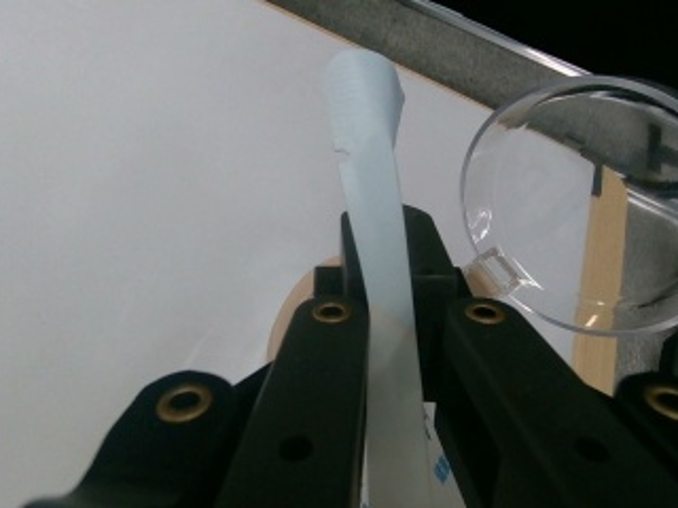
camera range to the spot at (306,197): 11.3 inches
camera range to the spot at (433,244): 4.1 inches
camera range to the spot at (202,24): 12.8 inches
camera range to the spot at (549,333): 11.5 inches
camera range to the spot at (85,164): 10.4 inches
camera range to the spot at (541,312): 6.1 inches
